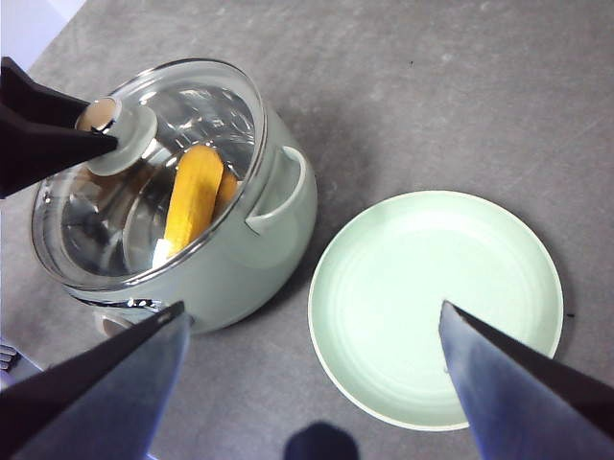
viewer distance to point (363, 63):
55 centimeters
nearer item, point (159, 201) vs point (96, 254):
Point (96, 254)
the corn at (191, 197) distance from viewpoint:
41 centimeters
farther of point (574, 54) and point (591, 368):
Point (574, 54)
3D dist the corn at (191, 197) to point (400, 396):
26 centimeters
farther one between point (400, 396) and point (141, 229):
Point (141, 229)
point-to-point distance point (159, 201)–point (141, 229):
4 centimeters
